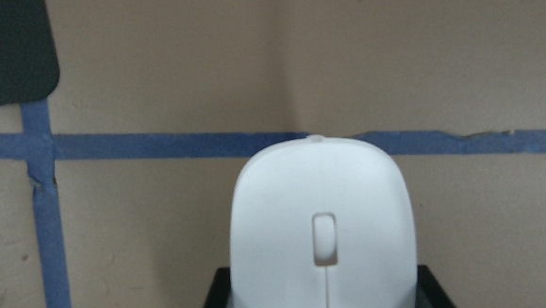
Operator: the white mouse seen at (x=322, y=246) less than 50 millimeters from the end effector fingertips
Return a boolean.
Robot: True
